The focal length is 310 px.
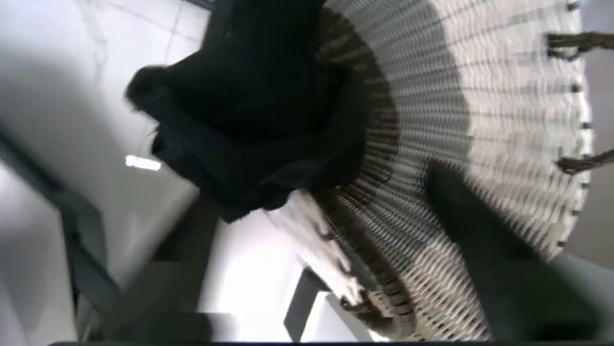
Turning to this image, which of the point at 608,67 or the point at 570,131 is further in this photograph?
the point at 608,67

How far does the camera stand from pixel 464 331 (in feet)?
1.209

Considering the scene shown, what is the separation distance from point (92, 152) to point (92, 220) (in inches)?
4.92

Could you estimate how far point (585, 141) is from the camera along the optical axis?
0.314 metres

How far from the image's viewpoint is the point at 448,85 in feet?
1.455

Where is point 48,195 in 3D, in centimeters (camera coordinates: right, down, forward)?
(-28.0, 2.5, 33.2)

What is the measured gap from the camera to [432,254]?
0.450 meters

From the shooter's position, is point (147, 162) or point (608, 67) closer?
point (147, 162)

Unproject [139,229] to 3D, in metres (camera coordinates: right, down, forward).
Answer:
(-0.320, 0.110, 0.595)

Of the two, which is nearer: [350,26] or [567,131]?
[567,131]

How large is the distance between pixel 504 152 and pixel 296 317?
56.1 centimetres

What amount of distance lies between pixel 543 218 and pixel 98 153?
67.2cm

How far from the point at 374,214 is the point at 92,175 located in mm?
513

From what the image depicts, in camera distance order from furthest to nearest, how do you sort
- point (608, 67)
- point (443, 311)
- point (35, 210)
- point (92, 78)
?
point (608, 67)
point (92, 78)
point (443, 311)
point (35, 210)

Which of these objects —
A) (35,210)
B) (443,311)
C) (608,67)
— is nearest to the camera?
(35,210)

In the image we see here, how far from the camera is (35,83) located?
484mm

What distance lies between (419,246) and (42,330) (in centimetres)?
50.4

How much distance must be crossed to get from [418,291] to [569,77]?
31.1cm

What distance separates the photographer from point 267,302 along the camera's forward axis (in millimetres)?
742

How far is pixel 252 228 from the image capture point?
26.67 inches

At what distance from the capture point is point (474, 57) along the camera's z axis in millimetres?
378

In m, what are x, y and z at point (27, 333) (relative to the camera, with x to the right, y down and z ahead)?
(-0.322, 0.187, 0.353)

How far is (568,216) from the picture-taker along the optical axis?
13.11 inches
